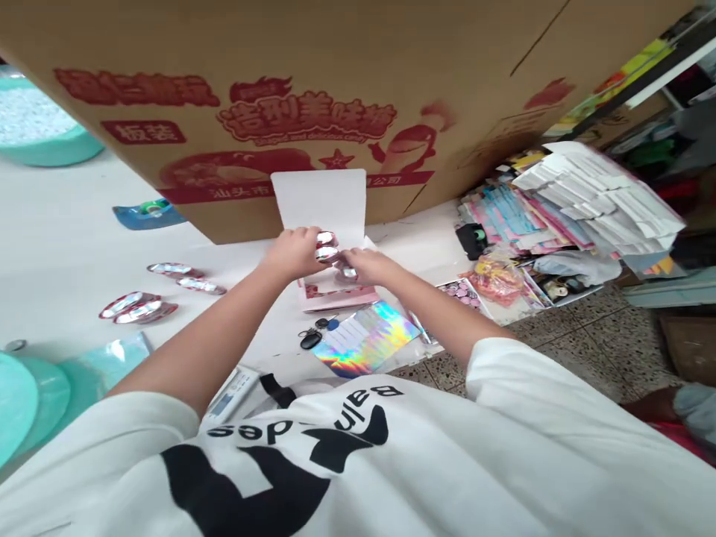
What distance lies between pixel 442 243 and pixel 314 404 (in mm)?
710

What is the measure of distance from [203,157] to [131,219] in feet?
1.384

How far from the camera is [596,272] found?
2.220ft

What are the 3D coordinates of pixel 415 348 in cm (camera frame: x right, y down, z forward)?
(15.9, 28.9, 63.7)

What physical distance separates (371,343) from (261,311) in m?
0.395

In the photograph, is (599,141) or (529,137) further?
(599,141)

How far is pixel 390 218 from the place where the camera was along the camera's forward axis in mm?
778

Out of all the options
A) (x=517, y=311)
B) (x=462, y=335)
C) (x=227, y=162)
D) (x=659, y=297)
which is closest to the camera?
(x=462, y=335)

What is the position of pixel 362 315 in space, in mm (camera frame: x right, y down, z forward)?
(14, 172, 654)

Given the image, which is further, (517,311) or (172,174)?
(517,311)

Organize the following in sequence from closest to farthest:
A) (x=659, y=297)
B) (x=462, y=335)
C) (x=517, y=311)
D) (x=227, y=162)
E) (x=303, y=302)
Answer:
(x=462, y=335)
(x=227, y=162)
(x=303, y=302)
(x=517, y=311)
(x=659, y=297)

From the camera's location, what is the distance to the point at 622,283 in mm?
1933

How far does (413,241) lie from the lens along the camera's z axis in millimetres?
786

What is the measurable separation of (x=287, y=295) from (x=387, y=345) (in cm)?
31.9

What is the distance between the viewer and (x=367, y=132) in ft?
1.228

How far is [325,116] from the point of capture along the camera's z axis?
1.083ft

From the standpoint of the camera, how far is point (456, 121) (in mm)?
394

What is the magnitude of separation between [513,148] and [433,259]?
469 millimetres

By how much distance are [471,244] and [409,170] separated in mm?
414

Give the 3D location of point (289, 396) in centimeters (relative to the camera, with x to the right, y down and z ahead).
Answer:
(-9.1, 22.6, 31.8)

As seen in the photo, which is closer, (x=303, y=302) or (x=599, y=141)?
(x=303, y=302)

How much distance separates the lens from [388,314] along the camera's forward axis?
2.177 feet

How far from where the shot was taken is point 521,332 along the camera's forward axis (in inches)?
58.58
